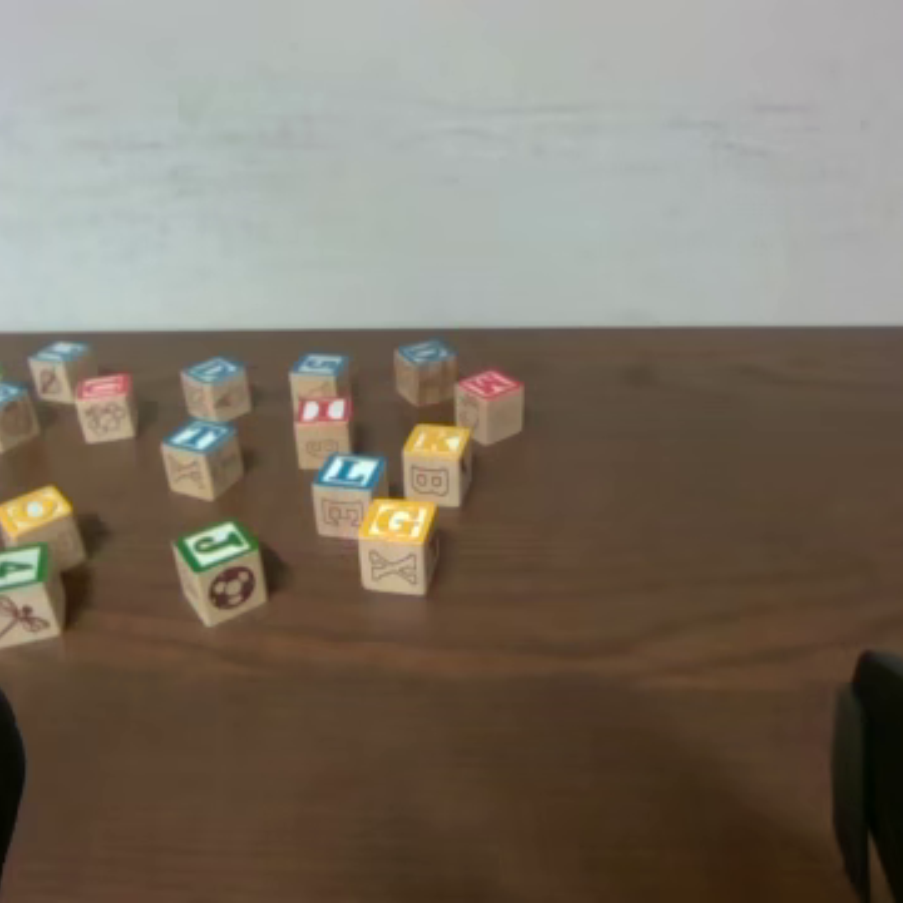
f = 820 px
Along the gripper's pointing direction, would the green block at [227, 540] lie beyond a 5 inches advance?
Yes.
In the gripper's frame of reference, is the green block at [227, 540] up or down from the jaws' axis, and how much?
4.4 inches down.
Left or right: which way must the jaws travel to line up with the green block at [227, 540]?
Left.
